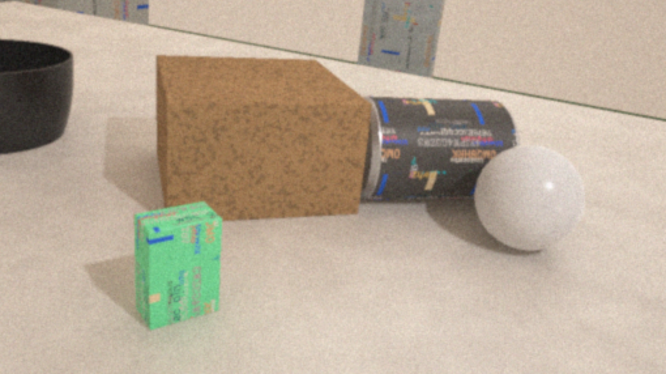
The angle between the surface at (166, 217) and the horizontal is 0 degrees.
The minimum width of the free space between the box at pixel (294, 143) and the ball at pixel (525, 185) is 7.4 cm.
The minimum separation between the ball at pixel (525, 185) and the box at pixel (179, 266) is 17.5 cm.
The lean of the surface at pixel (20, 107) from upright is 6 degrees.
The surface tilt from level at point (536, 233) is 72 degrees.
